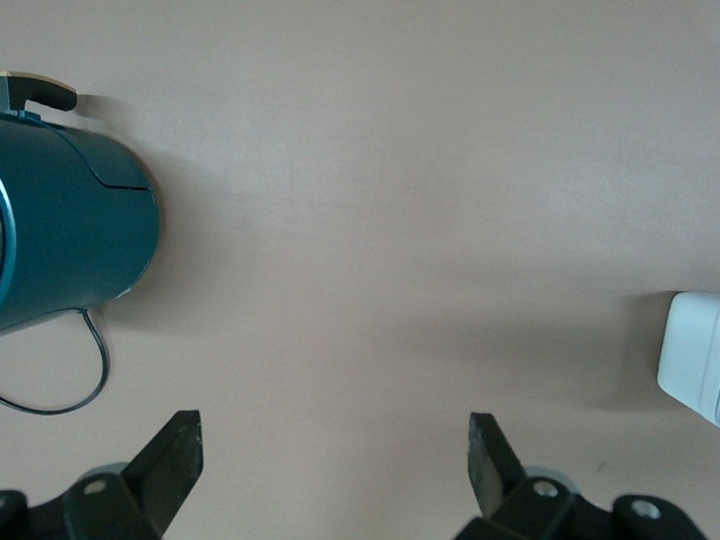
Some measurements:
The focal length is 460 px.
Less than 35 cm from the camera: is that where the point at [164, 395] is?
No.
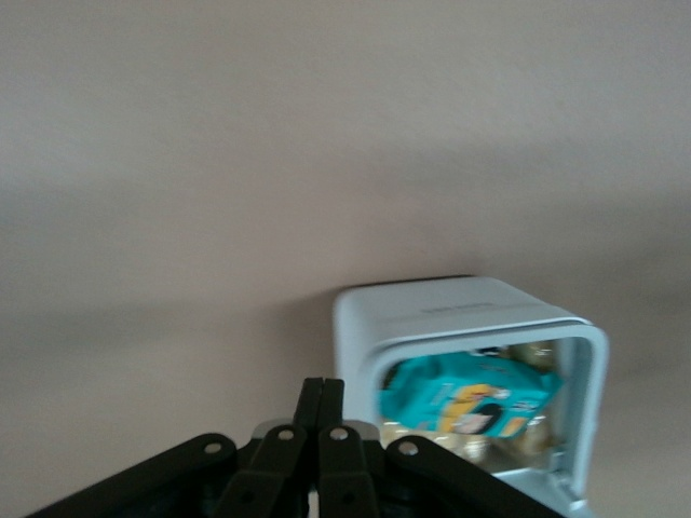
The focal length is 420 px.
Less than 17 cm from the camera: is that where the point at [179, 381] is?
No.
